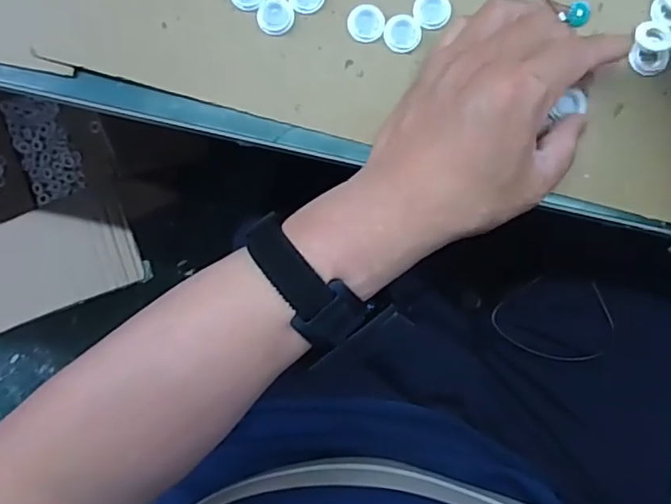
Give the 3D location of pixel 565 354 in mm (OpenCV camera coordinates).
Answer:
(198, 88, 474)

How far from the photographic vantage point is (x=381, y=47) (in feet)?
1.129

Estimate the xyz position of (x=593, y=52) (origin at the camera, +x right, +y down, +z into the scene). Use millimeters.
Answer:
(136, -105, 284)

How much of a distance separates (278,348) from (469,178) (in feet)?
0.435

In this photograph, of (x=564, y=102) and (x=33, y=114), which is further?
(x=33, y=114)

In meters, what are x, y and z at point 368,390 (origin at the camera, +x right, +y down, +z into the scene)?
(0.026, 0.109, 0.443)

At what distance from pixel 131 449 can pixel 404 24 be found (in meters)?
0.282

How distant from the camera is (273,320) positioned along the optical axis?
286 mm

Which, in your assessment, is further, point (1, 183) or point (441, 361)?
point (1, 183)

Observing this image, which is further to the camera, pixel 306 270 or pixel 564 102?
pixel 564 102

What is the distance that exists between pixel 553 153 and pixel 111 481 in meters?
0.285

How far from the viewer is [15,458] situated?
272 mm

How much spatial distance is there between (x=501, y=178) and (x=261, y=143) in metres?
0.153

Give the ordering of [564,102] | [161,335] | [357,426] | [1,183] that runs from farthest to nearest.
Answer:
[1,183], [357,426], [564,102], [161,335]

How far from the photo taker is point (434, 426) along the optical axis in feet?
1.435

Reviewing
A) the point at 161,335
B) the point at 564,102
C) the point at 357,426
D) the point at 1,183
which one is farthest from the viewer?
the point at 1,183

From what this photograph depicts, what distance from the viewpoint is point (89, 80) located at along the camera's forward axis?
0.363 meters

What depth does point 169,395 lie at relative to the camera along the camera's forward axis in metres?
0.278

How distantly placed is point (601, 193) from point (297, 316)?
19.9 cm

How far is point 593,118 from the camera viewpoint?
33.4 cm

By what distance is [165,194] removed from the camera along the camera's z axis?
903mm

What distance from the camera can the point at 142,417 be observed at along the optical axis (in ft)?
0.904

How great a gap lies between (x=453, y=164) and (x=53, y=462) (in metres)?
0.239
